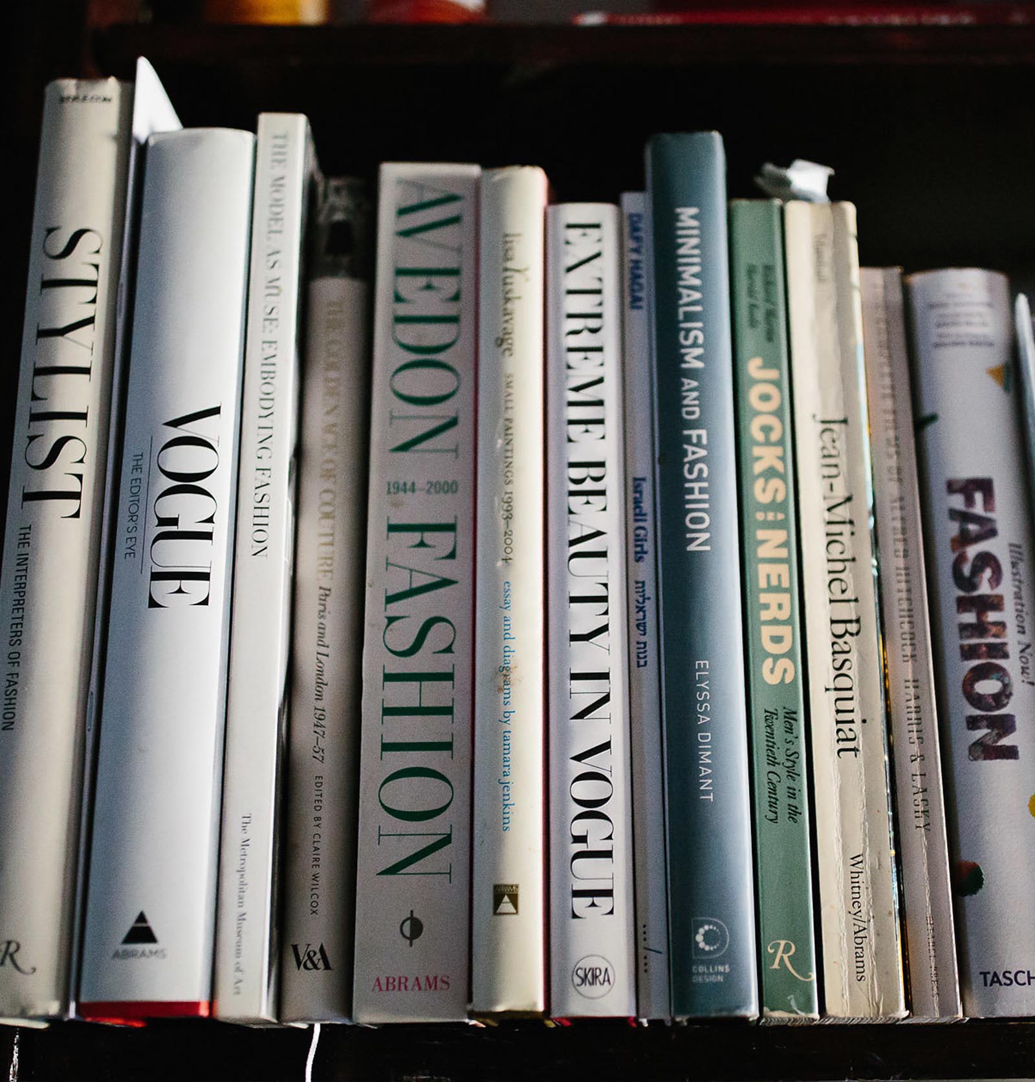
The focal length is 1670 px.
How far should the jaws open to grab the teal book spine near column 698, row 587?

25 millimeters

The teal book spine near column 698, row 587 — real length?

303 millimeters

In this picture, how far from the camera is the teal book spine near column 698, row 587?

579 millimeters

How long is the white book spine near column 142, row 128 in actual size?

340 millimeters

How far does the white book spine near column 142, row 128 lie from the point of view of this shot?

610 millimeters

